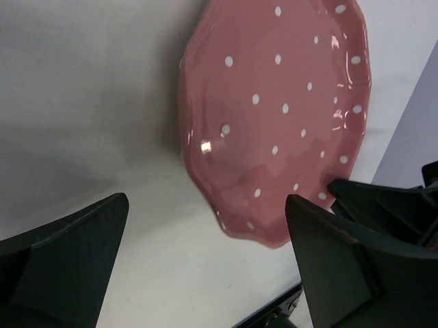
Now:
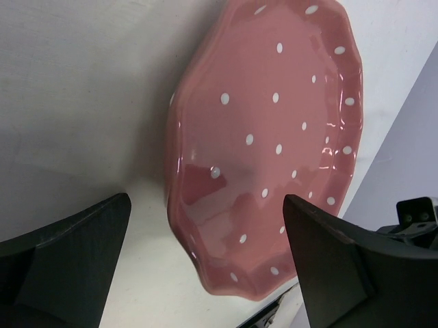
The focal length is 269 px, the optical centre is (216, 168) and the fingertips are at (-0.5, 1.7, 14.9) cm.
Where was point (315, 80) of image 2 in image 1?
[318, 41]
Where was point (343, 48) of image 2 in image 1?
[343, 6]
